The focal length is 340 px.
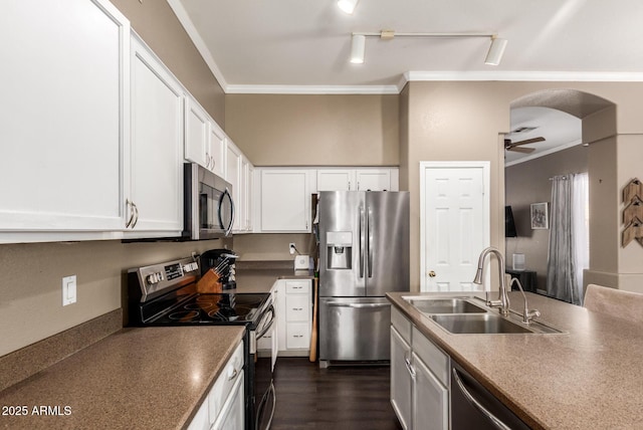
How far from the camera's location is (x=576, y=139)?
5555 mm

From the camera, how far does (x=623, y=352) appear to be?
4.13 feet

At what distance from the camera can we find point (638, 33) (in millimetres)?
2756

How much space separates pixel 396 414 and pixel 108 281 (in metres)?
1.96

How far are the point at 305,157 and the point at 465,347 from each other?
9.50ft

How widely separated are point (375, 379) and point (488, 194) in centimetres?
210

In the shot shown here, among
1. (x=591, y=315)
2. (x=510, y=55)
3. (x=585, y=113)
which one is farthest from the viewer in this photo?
(x=585, y=113)

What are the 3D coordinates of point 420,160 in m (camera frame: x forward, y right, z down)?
(3.46, 1.01, -0.56)

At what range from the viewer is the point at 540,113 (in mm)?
4469

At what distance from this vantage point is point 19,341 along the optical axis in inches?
43.3

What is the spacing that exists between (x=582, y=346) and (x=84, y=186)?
5.92 feet

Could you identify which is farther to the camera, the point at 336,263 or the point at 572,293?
the point at 572,293

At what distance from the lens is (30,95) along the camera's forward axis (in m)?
0.78

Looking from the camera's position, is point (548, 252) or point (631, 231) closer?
point (631, 231)

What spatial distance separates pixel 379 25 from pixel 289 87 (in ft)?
4.69

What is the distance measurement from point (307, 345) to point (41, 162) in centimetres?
309

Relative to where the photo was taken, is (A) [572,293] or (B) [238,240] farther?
(A) [572,293]

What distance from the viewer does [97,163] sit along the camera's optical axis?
995 millimetres

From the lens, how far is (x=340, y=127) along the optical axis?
3857 mm

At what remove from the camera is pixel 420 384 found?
5.70ft

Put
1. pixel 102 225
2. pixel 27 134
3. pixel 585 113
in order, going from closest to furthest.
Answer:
pixel 27 134, pixel 102 225, pixel 585 113

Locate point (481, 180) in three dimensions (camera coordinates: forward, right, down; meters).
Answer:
(3.42, 1.62, -0.35)

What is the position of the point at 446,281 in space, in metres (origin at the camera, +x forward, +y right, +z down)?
(3.39, 1.25, 0.67)
